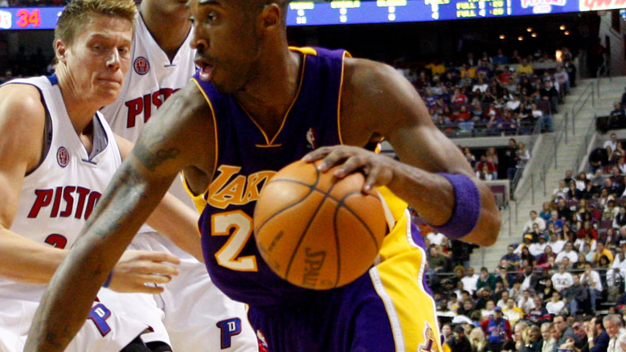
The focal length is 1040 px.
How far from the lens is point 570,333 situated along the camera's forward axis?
12.1 metres

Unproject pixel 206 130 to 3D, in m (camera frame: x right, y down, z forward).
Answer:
(-0.29, -0.12, 2.85)

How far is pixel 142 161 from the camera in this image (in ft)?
9.11

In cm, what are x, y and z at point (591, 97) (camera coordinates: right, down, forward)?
(706, -198, 2649)

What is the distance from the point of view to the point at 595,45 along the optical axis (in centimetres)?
2902

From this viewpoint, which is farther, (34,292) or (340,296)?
(34,292)

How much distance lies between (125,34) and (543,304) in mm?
12479

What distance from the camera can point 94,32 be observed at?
3.72m

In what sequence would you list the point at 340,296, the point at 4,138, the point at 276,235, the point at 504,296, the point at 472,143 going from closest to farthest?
the point at 276,235 → the point at 340,296 → the point at 4,138 → the point at 504,296 → the point at 472,143

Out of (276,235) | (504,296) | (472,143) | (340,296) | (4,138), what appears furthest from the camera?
(472,143)

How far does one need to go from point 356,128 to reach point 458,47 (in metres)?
28.0

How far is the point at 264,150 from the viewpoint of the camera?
2.89 metres

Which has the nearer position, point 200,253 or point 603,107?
point 200,253

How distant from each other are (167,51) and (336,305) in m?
2.08

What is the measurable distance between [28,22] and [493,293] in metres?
16.3

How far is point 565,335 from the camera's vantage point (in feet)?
40.0

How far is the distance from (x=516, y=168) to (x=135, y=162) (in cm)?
2041

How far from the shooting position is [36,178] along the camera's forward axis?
11.9ft

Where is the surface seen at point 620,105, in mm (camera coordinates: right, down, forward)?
(7248, -1656, 24666)

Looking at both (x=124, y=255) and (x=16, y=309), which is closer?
(x=124, y=255)

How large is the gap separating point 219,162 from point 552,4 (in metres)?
25.1

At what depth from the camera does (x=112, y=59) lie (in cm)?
372

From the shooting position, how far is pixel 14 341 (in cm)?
352
